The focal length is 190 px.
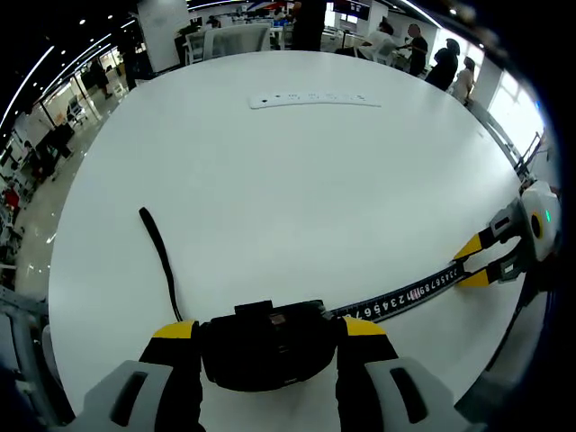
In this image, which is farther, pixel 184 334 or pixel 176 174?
pixel 176 174

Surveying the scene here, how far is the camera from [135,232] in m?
0.186

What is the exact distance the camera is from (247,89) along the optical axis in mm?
329

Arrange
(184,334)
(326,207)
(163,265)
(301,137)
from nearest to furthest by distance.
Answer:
(184,334) < (163,265) < (326,207) < (301,137)

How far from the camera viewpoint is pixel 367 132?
0.264 meters

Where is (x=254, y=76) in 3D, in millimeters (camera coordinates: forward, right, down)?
(368, -56, -382)

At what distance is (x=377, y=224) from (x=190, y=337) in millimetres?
201

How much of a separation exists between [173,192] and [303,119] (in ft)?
0.743

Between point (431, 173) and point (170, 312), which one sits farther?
point (431, 173)

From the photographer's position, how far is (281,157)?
230mm

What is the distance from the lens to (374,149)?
24.5 centimetres

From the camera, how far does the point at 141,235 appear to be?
0.604 feet

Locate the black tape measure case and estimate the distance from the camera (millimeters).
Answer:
[263, 355], 72 millimeters

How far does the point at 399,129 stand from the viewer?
281 mm

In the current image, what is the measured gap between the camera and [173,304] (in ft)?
0.484

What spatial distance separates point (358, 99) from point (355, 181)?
267 millimetres

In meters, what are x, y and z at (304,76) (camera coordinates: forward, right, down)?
(0.372, 0.073, -0.388)

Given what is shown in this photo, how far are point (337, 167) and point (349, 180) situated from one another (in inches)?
0.93
